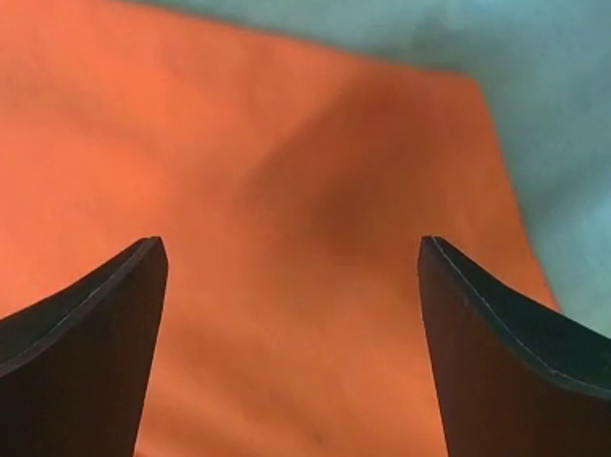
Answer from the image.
the orange cloth located at (2, 127) left-right relation to gripper: left
axial distance tip to the orange cloth located at (2, 127): 7.3 centimeters
